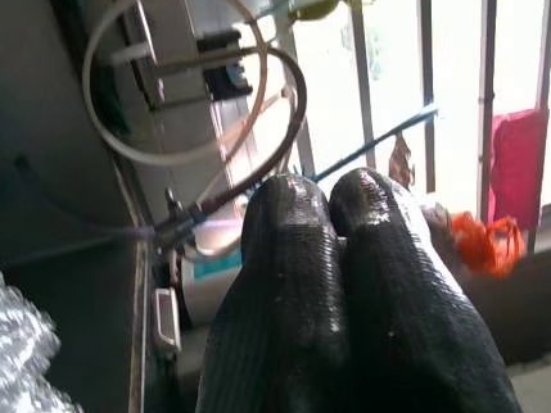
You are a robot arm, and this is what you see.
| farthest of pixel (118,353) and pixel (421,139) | pixel (421,139) |
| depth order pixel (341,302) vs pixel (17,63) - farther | pixel (17,63) |
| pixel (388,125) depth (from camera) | 797 millimeters |
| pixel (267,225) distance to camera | 77 millimeters |
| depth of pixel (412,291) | 64 millimeters |
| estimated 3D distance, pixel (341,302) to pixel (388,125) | 763 millimeters |
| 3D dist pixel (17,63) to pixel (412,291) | 606 millimeters |
